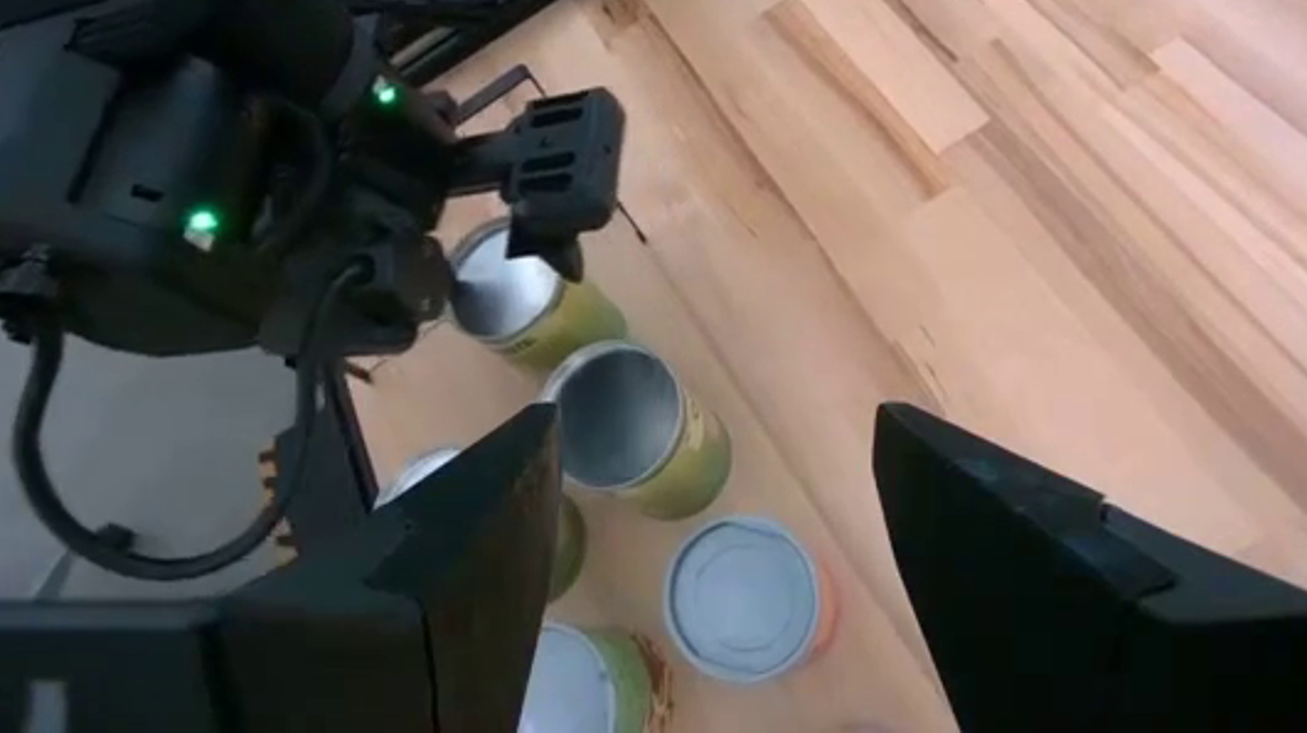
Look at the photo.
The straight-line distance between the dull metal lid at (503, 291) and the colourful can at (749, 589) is 7.2 in.
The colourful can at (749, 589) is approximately 2.7 in in width.
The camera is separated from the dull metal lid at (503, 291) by 15.7 in.
